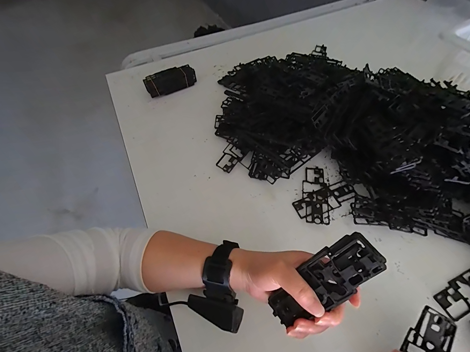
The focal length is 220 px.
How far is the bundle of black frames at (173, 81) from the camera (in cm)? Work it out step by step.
Opposite edges: (146, 89), (195, 72)
Actual size ≈ 13.7 cm
Size in the image = sqrt((195 - 146)^2 + (89 - 72)^2) = 52 px
Depth = focal length * actual size / size in the image = 220 * 13.7 / 52 = 58.0 cm
